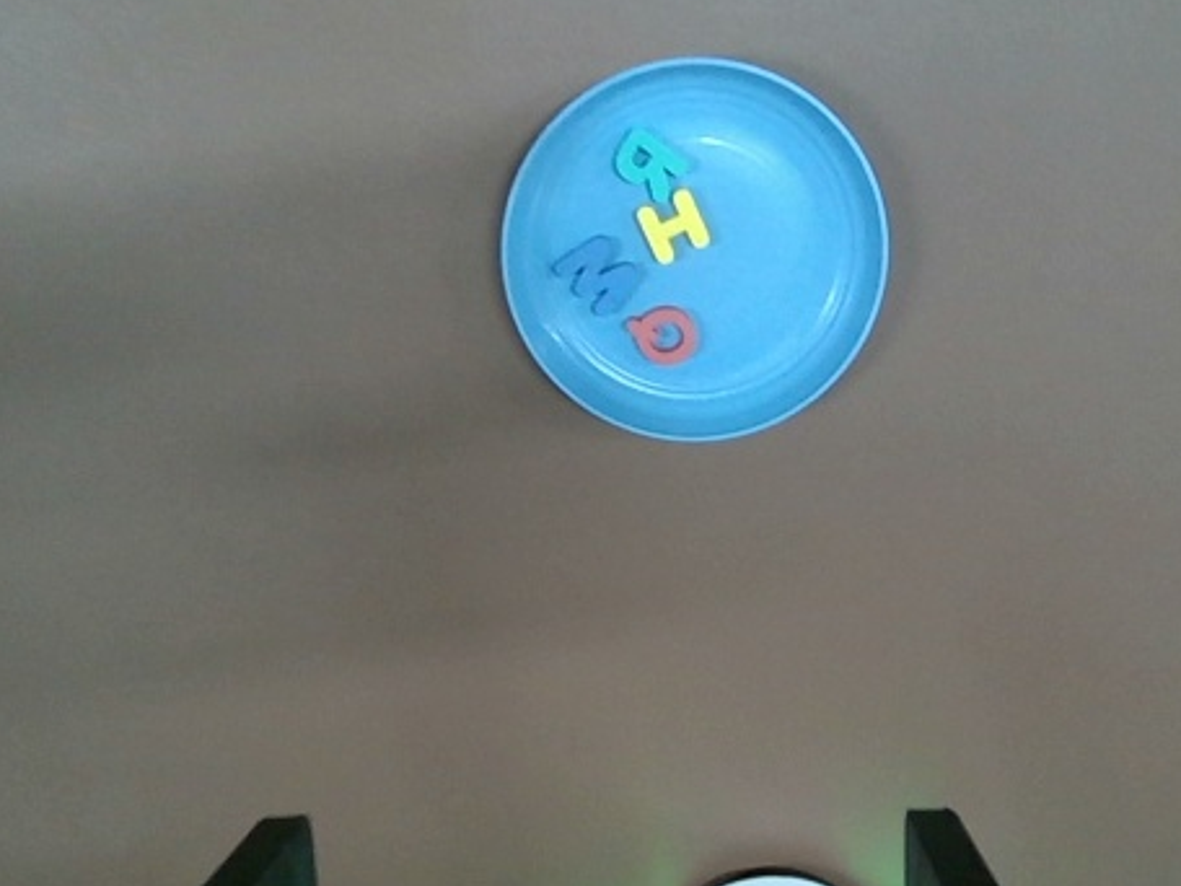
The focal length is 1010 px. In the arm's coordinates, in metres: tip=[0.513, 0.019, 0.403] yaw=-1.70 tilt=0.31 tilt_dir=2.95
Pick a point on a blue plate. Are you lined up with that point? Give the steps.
Blue plate: pixel (692, 234)
Spot straight below the gripper: (663, 263)
Gap right in the image ≈ 0.015 m
Gap up in the image ≈ 0.015 m
Image right, in the arm's axes = (cos(yaw), sin(yaw)) = (cos(-1.70), sin(-1.70)) = (-0.129, -0.992)
Image up, in the arm's axes = (-sin(yaw), cos(yaw)) = (0.992, -0.129)
Move = gap right × image right + gap up × image up = 0.015 × (-0.129, -0.992) + 0.015 × (0.992, -0.129) = (0.013, -0.017) m
Target = tip + move = (0.513, 0.019) + (0.013, -0.017) = (0.526, 0.002) m
Length of the move = √(0.013² + (-0.017)²) = 0.021 m
Lined up (within 0.02 m)? 0.021 ≥ 0.02, so no
